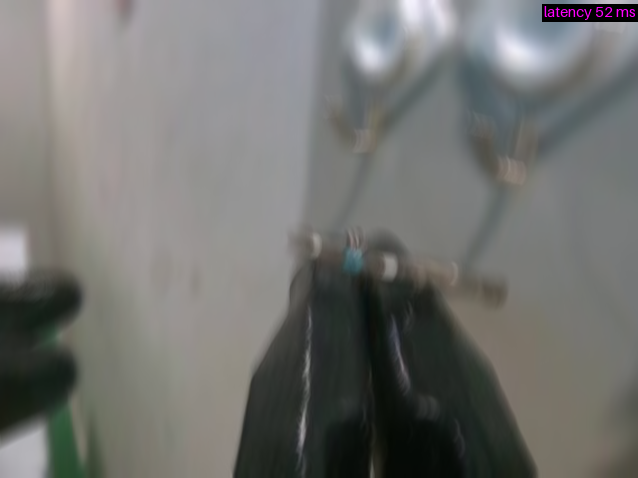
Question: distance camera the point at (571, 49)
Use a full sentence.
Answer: Relative to the camera, the point at (571, 49) sits at a depth of 107 millimeters.

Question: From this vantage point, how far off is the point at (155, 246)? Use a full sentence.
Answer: The z-distance from the camera to the point at (155, 246) is 492 millimeters.

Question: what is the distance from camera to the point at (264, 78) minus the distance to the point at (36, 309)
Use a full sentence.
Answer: The point at (264, 78) sits deeper in the scene than the point at (36, 309), by 93 millimeters.

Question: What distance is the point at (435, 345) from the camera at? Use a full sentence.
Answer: Along the camera's viewing axis, the point at (435, 345) is 65 millimeters out.

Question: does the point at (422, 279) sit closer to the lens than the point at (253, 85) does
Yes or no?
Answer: yes

